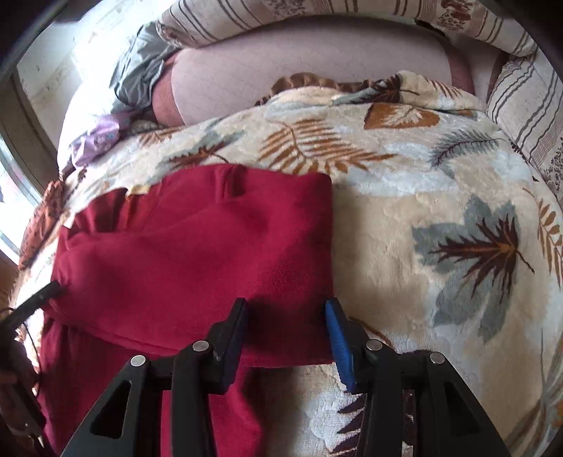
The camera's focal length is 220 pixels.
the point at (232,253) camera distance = 0.145 meters
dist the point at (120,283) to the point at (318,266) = 0.158 meters
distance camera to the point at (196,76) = 0.324 meters
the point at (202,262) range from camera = 0.145 meters
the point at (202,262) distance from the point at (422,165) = 0.238 meters
